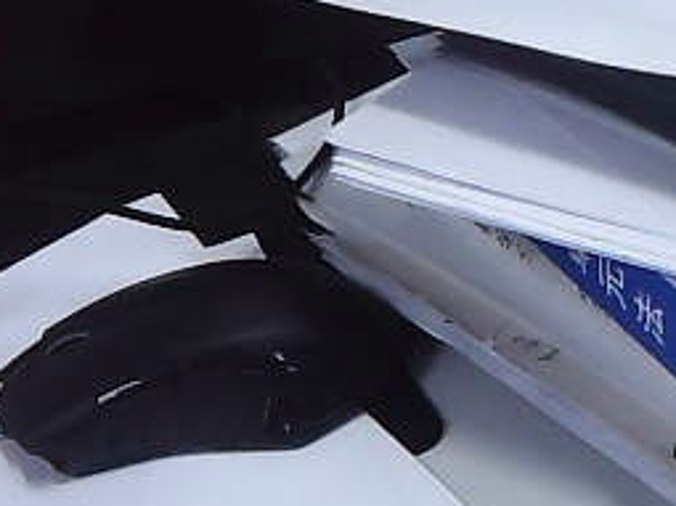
**Give me a length estimate for the black mouse. Give it in inches. Just the number.**
4.5

